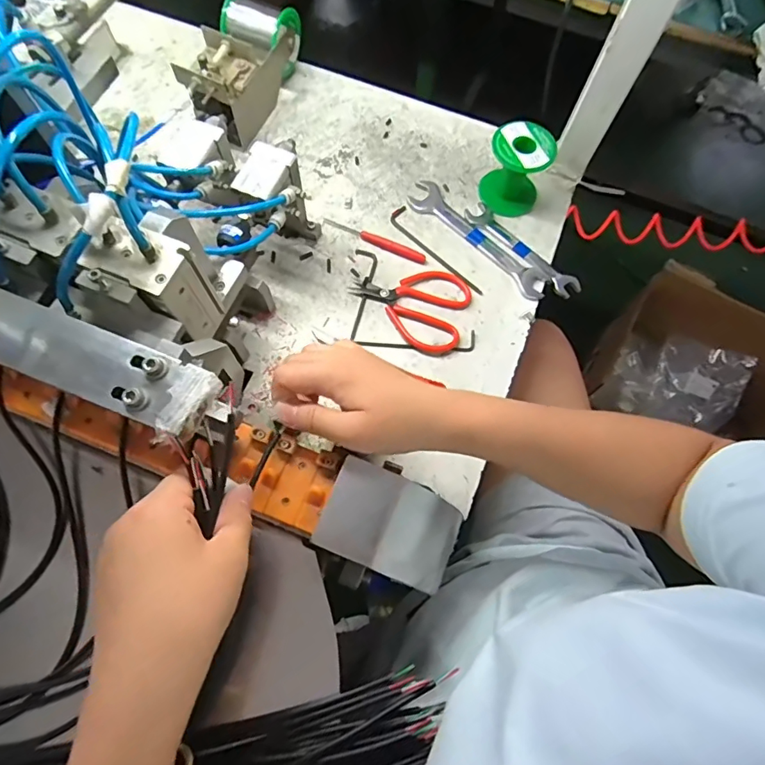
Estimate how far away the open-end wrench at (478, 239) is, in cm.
55.1
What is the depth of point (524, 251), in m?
0.545
